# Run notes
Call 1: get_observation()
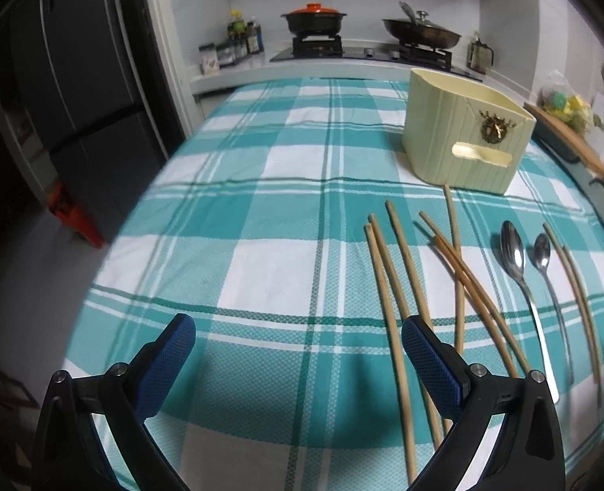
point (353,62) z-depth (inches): 22
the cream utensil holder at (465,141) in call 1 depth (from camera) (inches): 9
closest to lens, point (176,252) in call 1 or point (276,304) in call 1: point (276,304) in call 1
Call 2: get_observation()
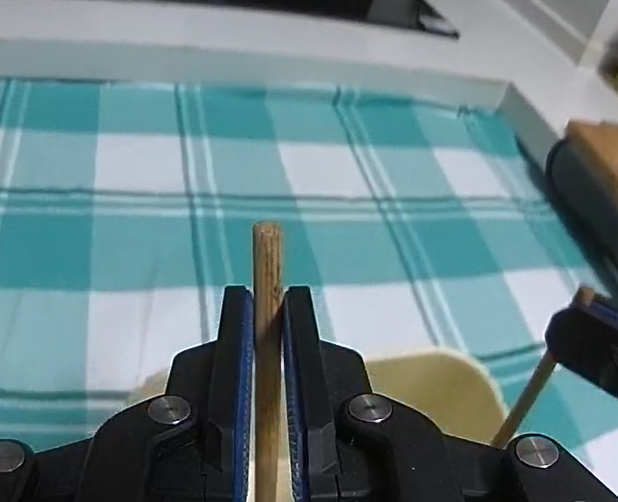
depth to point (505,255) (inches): 19
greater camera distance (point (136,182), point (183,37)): point (183,37)
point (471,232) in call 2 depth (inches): 20
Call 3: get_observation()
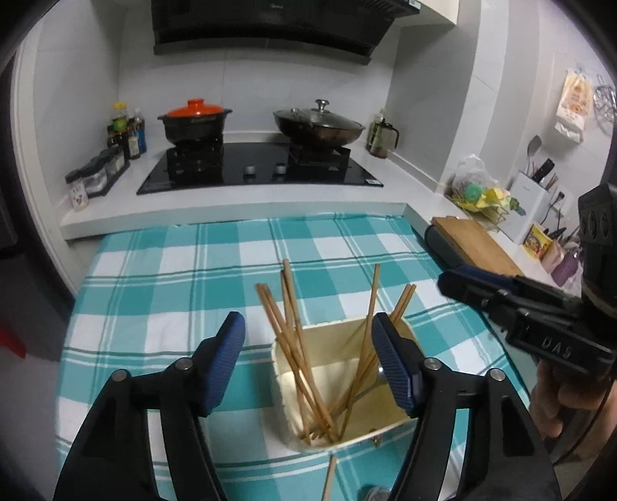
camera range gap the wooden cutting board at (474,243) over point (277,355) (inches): 12
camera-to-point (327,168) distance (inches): 30
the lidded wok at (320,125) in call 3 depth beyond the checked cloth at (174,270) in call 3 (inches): 8
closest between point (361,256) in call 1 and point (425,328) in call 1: point (425,328) in call 1
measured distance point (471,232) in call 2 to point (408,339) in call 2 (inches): 6
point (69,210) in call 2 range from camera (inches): 15
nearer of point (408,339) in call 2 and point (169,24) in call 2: point (408,339) in call 2
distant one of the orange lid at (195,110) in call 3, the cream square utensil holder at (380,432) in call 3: orange lid
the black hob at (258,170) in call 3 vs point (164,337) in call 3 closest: point (164,337) in call 3
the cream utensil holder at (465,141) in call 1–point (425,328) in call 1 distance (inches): 9
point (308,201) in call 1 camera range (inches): 10
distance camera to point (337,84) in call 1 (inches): 22
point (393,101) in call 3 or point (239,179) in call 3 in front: point (239,179) in call 3
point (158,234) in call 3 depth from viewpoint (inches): 19
